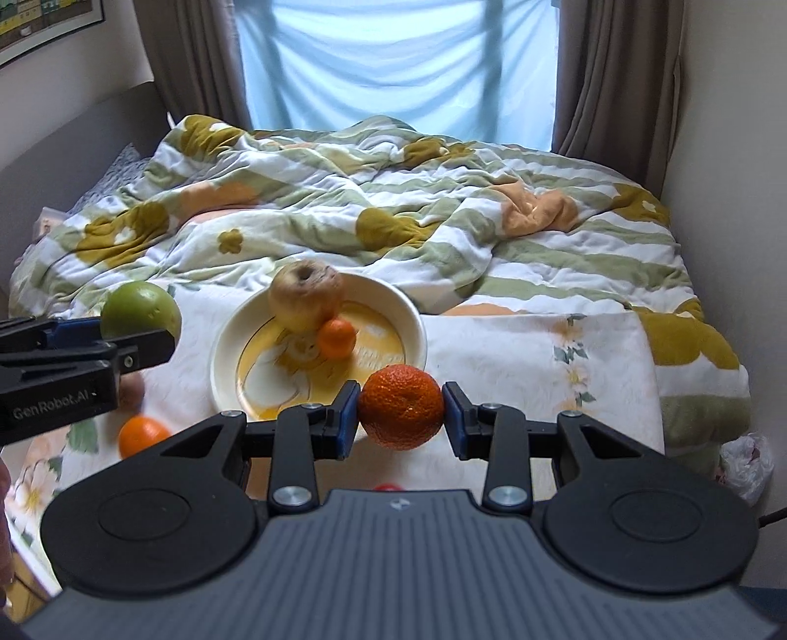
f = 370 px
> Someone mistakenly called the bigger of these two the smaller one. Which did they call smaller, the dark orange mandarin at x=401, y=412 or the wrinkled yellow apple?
The wrinkled yellow apple
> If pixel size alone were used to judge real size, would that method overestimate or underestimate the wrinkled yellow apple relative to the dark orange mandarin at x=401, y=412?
Underestimate
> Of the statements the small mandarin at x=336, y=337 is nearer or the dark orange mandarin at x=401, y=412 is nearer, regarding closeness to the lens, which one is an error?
The small mandarin is nearer
